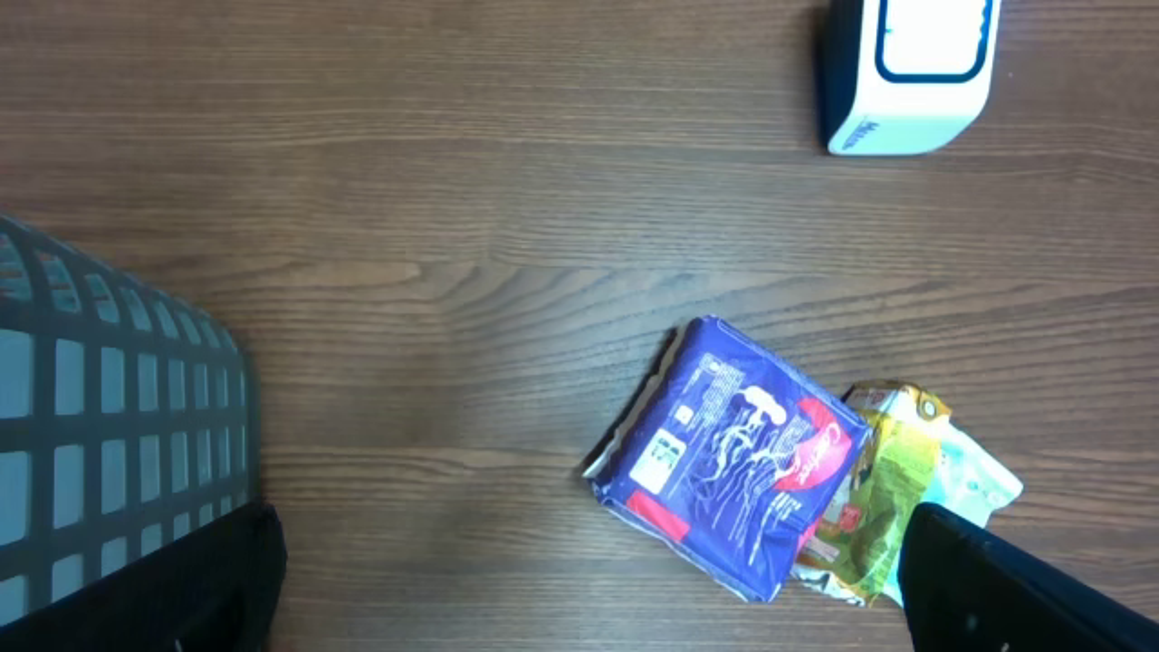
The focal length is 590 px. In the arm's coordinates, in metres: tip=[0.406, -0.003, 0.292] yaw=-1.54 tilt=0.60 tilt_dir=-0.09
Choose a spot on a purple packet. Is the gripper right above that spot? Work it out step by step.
Purple packet: at (718, 469)
Spot straight below the gripper: (545, 439)
Gap right in the picture ≈ 0.099 m
Gap up in the picture ≈ -0.015 m
Picture right, in the arm's axes = (cos(yaw), sin(yaw)) = (cos(-1.54), sin(-1.54)) = (0.031, -1.000)
Picture up, in the arm's axes = (-sin(yaw), cos(yaw)) = (1.000, 0.031)
Move = gap right × picture right + gap up × picture up = 0.099 × (0.031, -1.000) + (-0.015) × (1.000, 0.031) = (-0.012, -0.099) m
Target = tip + move = (0.406, -0.003) + (-0.012, -0.099) = (0.394, -0.102) m
Distance to move = √((-0.012)² + (-0.099)²) = 0.100 m
Lined up (within 0.02 m)? 0.100 ≥ 0.02, so no
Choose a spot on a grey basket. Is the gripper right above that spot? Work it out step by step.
Grey basket: at (127, 377)
Spot straight below the gripper: (545, 439)
Gap right in the picture ≈ -0.169 m
Gap up in the picture ≈ 0.031 m
Picture right, in the arm's axes = (cos(yaw), sin(yaw)) = (cos(-1.54), sin(-1.54)) = (0.031, -1.000)
Picture up, in the arm's axes = (-sin(yaw), cos(yaw)) = (1.000, 0.031)
Move = gap right × picture right + gap up × picture up = -0.169 × (0.031, -1.000) + 0.031 × (1.000, 0.031) = (0.026, 0.170) m
Target = tip + move = (0.406, -0.003) + (0.026, 0.170) = (0.432, 0.167) m
Distance to move = √(0.026² + 0.170²) = 0.172 m
Lined up (within 0.02 m)? 0.172 ≥ 0.02, so no
